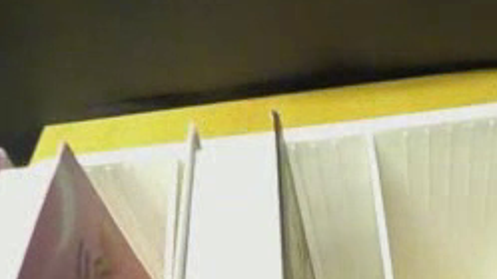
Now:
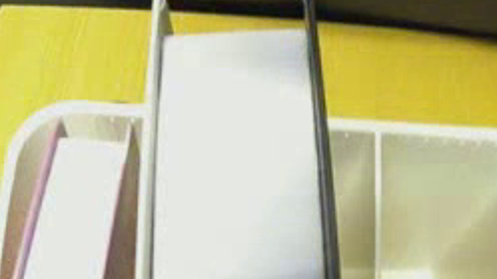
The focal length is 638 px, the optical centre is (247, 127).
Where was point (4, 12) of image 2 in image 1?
[48, 132]
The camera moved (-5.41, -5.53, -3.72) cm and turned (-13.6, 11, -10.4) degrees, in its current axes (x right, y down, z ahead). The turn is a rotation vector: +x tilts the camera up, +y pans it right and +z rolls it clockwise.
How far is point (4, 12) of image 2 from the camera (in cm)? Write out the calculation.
Match in image 1: (48, 132)
Lens distortion: too large to triangulate
Depth by eye ≈ 55.1 cm
